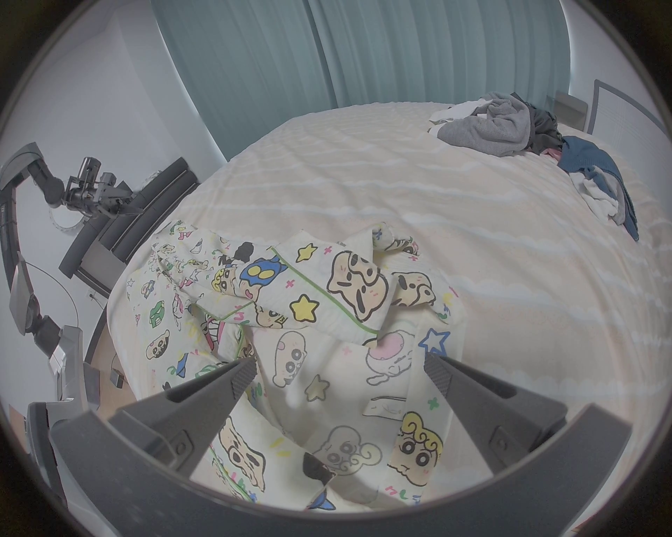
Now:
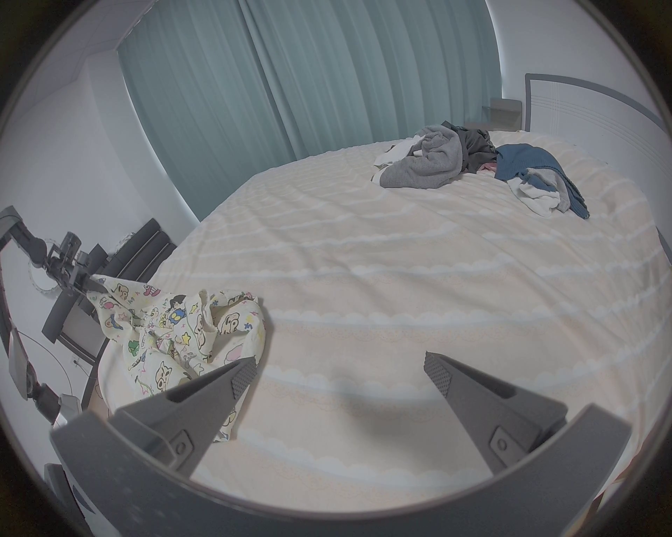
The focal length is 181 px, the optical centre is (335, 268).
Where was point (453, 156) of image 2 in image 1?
[521, 128]
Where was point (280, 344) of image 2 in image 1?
hidden
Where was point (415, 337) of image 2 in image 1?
[473, 305]
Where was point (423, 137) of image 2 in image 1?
[490, 102]
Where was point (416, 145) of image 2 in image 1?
[481, 108]
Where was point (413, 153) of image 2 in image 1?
[476, 115]
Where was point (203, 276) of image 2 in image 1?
[227, 207]
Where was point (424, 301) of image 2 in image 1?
[487, 266]
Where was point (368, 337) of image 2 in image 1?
hidden
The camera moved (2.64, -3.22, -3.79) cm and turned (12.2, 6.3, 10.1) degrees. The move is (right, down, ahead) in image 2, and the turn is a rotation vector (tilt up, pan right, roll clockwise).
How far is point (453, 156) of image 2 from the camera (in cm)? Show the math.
Match in image 1: (521, 128)
Lens distortion: too large to triangulate
Depth by eye ≈ 34.6 cm
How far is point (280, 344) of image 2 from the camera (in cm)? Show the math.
Match in image 1: hidden, so can't triangulate
Depth by eye ≈ 21.1 cm
